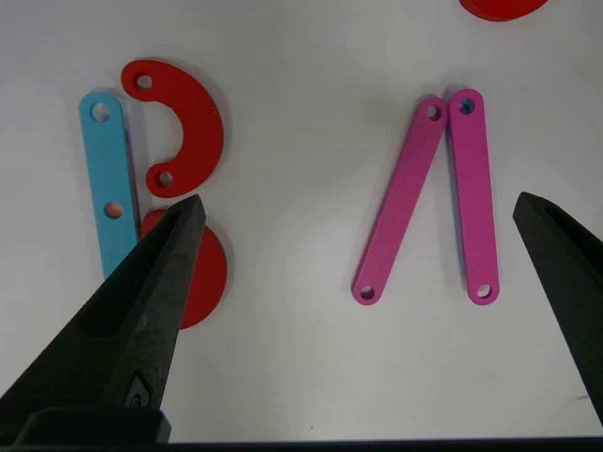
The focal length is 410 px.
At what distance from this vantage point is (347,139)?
232 mm

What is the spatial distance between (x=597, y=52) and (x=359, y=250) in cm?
18.4

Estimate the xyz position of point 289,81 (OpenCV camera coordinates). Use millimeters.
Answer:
(-6, -79, 224)

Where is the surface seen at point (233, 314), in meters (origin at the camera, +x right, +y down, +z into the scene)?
(-0.041, 0.054, 0.253)

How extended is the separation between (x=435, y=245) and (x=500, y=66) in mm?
112

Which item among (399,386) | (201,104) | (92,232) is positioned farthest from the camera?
(399,386)

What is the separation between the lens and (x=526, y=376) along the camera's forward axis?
272 mm

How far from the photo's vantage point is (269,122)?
8.97 inches

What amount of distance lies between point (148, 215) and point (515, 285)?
231 mm

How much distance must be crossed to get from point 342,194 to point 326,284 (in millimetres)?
57

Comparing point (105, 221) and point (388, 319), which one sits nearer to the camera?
point (105, 221)

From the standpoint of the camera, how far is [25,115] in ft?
0.732

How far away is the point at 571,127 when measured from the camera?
0.234m

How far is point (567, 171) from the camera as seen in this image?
0.240 meters

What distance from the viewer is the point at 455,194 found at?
0.790 ft

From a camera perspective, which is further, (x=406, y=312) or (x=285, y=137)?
(x=406, y=312)

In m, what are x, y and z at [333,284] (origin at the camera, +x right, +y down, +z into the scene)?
(0.021, 0.036, 0.251)

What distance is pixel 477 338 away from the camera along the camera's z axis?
264 mm

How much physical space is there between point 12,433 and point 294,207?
185 millimetres

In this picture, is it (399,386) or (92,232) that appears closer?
(92,232)

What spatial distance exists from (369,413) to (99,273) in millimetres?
194

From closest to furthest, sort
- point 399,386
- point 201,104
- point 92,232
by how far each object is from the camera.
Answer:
1. point 201,104
2. point 92,232
3. point 399,386

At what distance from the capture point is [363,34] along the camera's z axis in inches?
8.64
